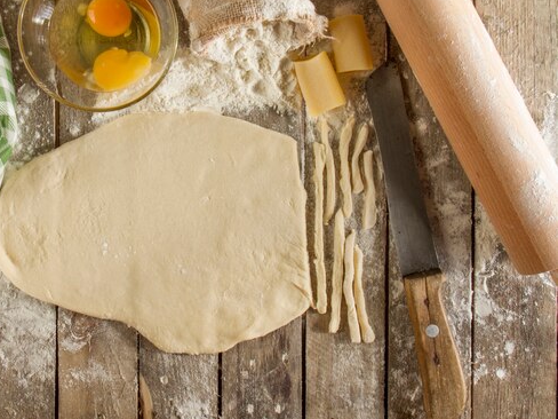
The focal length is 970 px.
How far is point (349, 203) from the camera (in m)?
0.862
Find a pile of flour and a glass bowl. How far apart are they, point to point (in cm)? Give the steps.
Pile of flour: pixel (228, 76), depth ≈ 86.1 cm
Glass bowl: pixel (45, 10), depth ≈ 86.3 cm
Difference in the image plane ≈ 17.4 cm
Depth difference = 86.3 − 86.1 = 0.2 cm
Total distance = √(difference in the image plane² + depth difference²) = √(17.4² + 0.2²) = 17.4 cm
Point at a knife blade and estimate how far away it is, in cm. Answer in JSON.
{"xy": [401, 173], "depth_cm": 84.6}
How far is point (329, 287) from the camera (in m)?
0.867
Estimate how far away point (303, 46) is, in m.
0.858
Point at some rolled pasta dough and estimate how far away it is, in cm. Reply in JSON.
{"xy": [162, 229], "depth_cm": 85.8}
